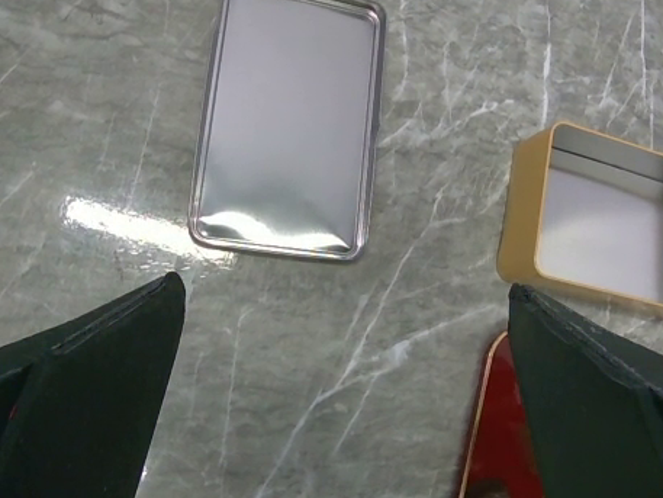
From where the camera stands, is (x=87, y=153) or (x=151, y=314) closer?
(x=151, y=314)

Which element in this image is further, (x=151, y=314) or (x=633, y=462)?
(x=151, y=314)

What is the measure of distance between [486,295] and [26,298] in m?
0.306

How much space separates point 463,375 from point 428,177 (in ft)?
0.480

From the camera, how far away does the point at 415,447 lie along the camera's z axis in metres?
0.396

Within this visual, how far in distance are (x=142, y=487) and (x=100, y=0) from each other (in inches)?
12.26

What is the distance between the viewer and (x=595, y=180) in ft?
1.476

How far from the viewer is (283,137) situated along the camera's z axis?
395 mm

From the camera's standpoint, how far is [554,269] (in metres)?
0.434

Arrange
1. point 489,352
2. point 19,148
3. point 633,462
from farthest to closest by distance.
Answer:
point 489,352, point 19,148, point 633,462

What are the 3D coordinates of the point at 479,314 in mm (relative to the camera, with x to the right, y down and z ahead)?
(110, 48, 417)

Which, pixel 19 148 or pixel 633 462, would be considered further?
pixel 19 148

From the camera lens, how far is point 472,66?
0.436 meters

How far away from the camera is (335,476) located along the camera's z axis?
0.382 meters

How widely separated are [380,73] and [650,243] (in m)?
0.266

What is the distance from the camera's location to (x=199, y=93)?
386 millimetres

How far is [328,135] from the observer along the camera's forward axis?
0.403 m

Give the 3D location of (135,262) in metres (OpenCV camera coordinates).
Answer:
(-0.123, 0.008, 0.366)

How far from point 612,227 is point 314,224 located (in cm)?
25.0

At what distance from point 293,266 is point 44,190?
0.531ft

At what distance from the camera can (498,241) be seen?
427 mm

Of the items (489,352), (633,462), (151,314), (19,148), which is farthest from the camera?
(489,352)

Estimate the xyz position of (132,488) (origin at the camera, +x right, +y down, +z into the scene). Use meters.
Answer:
(-0.042, 0.051, 0.125)
